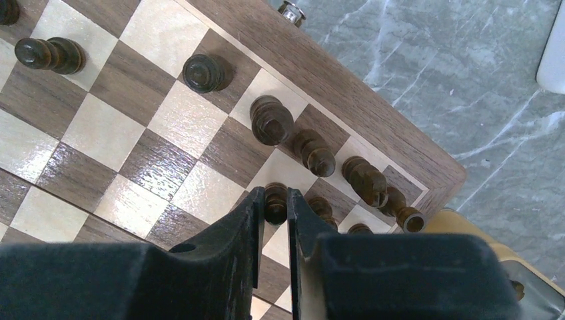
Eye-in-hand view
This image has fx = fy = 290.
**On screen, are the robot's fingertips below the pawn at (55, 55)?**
yes

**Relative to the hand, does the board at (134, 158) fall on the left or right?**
left

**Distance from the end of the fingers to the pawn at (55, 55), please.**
11.3 cm

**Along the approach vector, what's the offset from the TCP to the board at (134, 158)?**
1.6 cm

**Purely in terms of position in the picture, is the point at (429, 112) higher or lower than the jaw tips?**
higher

